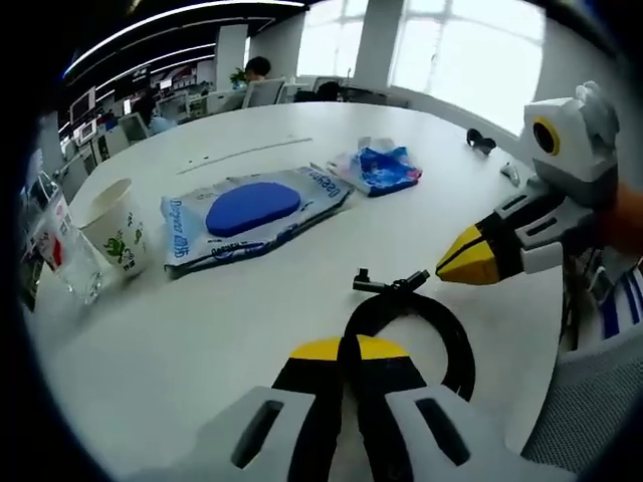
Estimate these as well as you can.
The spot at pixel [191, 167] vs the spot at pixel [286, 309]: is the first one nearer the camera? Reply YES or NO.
NO
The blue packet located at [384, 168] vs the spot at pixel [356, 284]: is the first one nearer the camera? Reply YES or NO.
NO
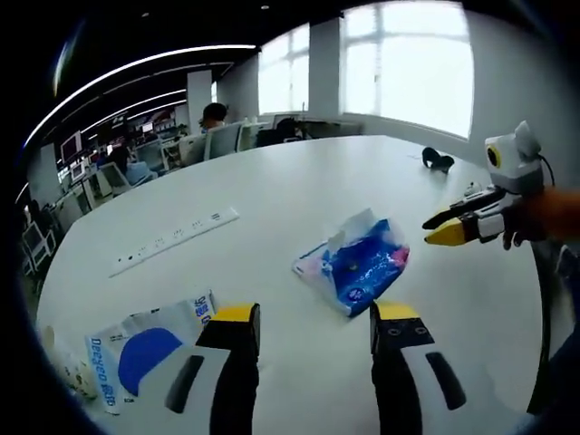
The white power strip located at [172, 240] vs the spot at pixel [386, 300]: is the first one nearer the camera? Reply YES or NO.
NO
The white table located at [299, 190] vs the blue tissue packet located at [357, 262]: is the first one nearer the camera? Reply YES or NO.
NO
